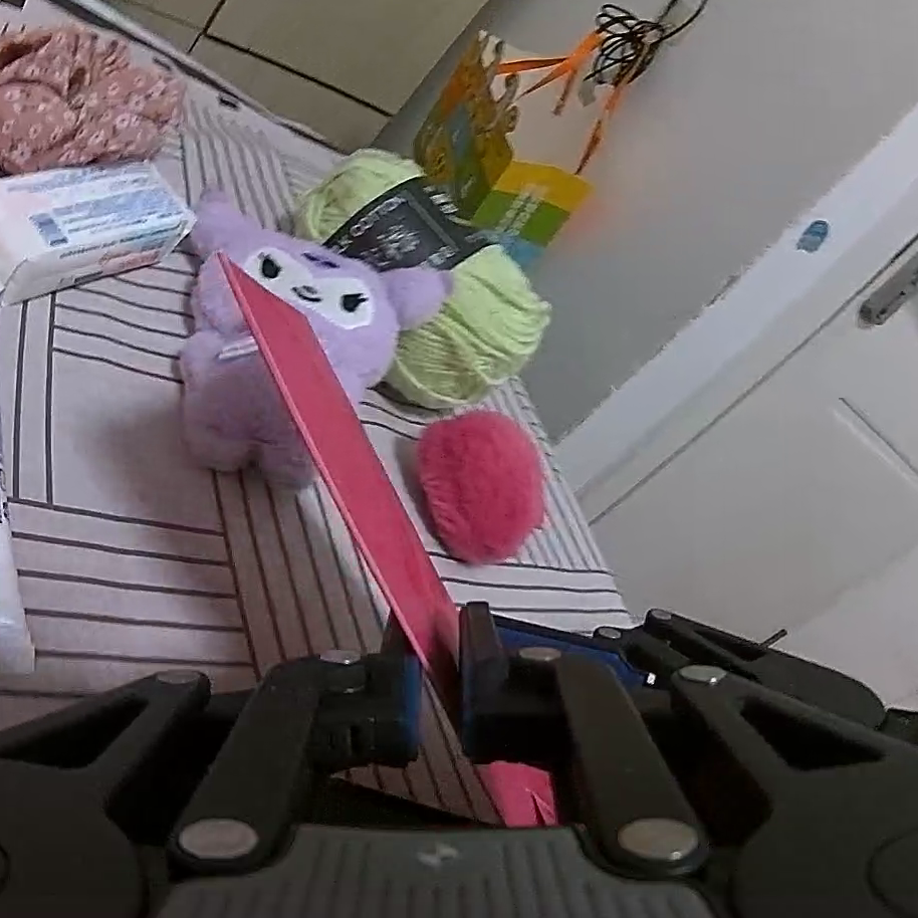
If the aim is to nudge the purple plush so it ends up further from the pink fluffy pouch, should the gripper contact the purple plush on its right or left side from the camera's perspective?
Right.
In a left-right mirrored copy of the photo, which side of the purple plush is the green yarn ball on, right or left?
Left.
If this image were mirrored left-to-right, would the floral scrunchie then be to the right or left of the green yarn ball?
Right.
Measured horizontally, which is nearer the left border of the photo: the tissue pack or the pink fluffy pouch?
The tissue pack.
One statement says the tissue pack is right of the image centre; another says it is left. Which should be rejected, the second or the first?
The first.
